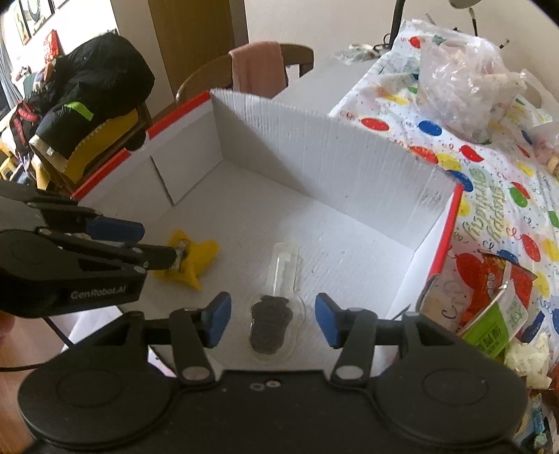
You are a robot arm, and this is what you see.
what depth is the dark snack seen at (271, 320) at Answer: 8.2 inches
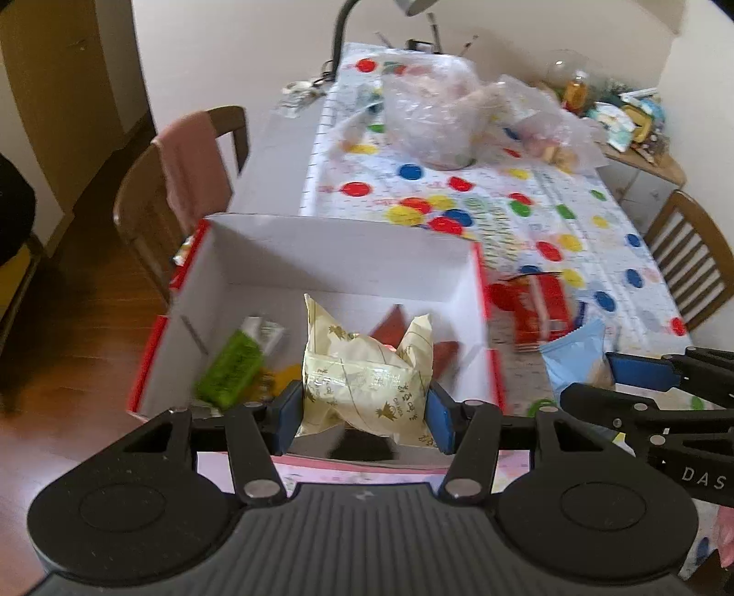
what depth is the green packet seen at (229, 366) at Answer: 11.9 inches
